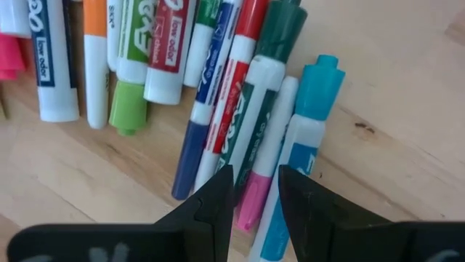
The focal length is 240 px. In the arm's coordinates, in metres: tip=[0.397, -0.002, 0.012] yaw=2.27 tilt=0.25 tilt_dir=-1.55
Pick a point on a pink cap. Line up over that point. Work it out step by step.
Pink cap: at (251, 207)
Where the gripper would land: (258, 164)
Error right in the picture ≈ -0.003 m
Error up in the picture ≈ -0.024 m
Picture right, in the arm's axes = (cos(yaw), sin(yaw)) = (cos(2.27), sin(2.27)) = (-0.644, 0.765)
Picture up, in the arm's axes = (-sin(yaw), cos(yaw)) = (-0.765, -0.644)
Move = error right × picture right + error up × picture up = -0.003 × (-0.644, 0.765) + (-0.024) × (-0.765, -0.644) = (0.020, 0.013) m
New position = tip + move = (0.397, -0.002) + (0.020, 0.013) = (0.417, 0.011) m
Distance to move = √(0.020² + 0.013²) = 0.024 m
Lined up before moving (within 0.02 m)? 0.024 ≥ 0.02, so no
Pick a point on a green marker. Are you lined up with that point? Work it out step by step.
Green marker: at (286, 15)
Where the gripper would land: (258, 164)
Error right in the picture ≈ 0.011 m
Error up in the picture ≈ 0.069 m
Picture right, in the arm's axes = (cos(yaw), sin(yaw)) = (cos(2.27), sin(2.27)) = (-0.644, 0.765)
Picture up, in the arm's axes = (-sin(yaw), cos(yaw)) = (-0.765, -0.644)
Move = error right × picture right + error up × picture up = 0.011 × (-0.644, 0.765) + 0.069 × (-0.765, -0.644) = (-0.060, -0.036) m
New position = tip + move = (0.397, -0.002) + (-0.060, -0.036) = (0.337, -0.038) m
Distance to move = √((-0.060)² + (-0.036)²) = 0.070 m
Lined up (within 0.02 m)? 0.070 ≥ 0.02, so no
